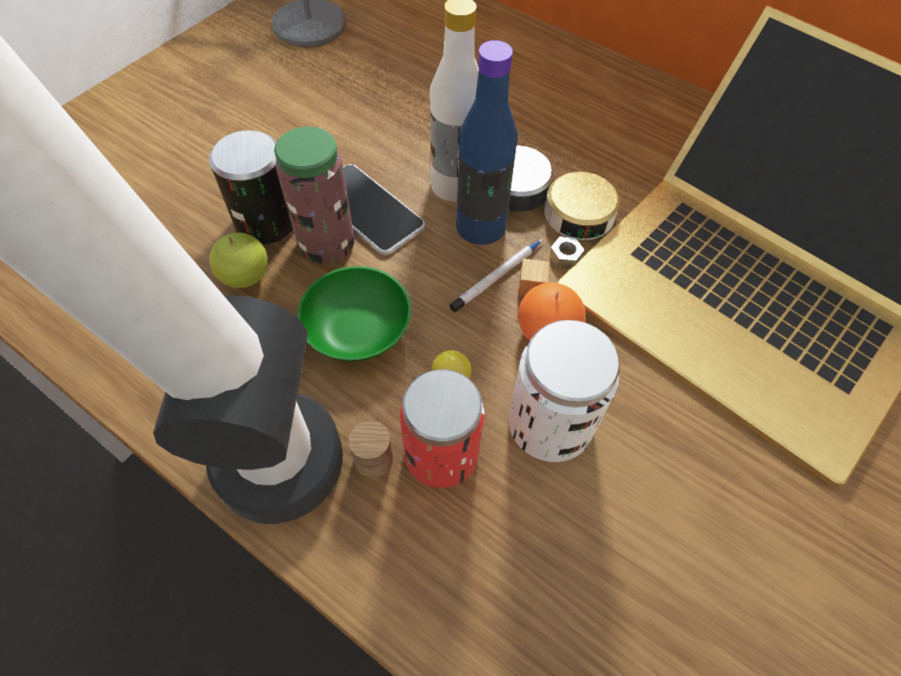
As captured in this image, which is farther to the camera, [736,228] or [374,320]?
[736,228]

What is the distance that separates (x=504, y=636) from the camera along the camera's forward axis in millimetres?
535

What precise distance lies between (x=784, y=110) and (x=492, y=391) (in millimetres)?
450

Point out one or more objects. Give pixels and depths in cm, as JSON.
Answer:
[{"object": "can", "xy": [251, 185], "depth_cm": 66.9}, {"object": "bottle", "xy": [452, 96], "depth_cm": 67.0}]

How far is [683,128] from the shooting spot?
87.3cm

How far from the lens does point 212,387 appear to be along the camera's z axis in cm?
41.8

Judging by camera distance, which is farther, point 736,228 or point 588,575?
point 736,228

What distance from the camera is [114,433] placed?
62.4cm

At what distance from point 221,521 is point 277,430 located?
19.5 cm

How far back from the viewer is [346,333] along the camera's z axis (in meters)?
0.68

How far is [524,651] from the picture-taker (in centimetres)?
52.9

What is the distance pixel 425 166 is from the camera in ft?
2.71

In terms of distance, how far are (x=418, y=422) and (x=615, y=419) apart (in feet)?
0.75

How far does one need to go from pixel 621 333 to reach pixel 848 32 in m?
0.47

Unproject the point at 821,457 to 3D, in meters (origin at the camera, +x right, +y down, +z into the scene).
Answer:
(0.352, 0.113, 0.611)

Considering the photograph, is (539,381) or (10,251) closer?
(10,251)

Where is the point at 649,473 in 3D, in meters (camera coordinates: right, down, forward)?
(0.188, 0.129, 0.612)

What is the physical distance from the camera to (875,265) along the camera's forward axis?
2.298 feet
